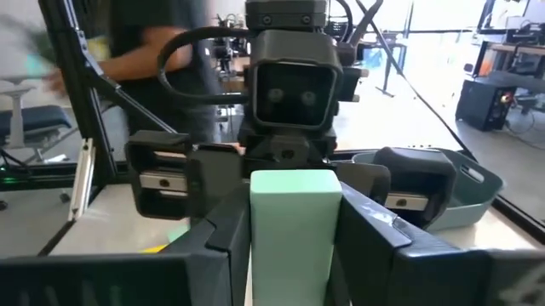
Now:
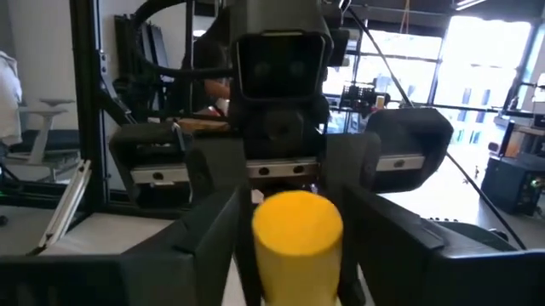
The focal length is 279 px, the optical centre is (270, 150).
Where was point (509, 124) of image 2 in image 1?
[483, 43]
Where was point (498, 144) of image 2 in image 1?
[473, 65]
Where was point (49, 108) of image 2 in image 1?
[15, 86]
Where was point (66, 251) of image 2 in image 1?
[94, 222]
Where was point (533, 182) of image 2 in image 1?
[503, 98]
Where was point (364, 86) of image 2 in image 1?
[340, 19]
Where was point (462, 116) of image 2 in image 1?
[439, 39]
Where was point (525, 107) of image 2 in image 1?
[499, 23]
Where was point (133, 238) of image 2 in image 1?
hidden
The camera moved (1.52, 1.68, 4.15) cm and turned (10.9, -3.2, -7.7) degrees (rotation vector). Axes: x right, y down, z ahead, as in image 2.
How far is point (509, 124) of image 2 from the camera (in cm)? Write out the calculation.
Same point in image 1: (483, 43)
Lens distortion: small
With the camera's turn undone = (483, 43) rotated by (-10.9, 3.2, 7.7) degrees = (508, 127)
Parallax in y = 127 - 124 = 3 px, too small to triangulate
Depth ~ 320.3 cm
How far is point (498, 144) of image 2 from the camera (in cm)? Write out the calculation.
Same point in image 1: (473, 65)
Lens distortion: small
With the camera's turn undone = (473, 65) rotated by (-10.9, 3.2, 7.7) degrees = (497, 147)
Parallax in y = 147 - 144 = 3 px, too small to triangulate
Depth ~ 331.1 cm
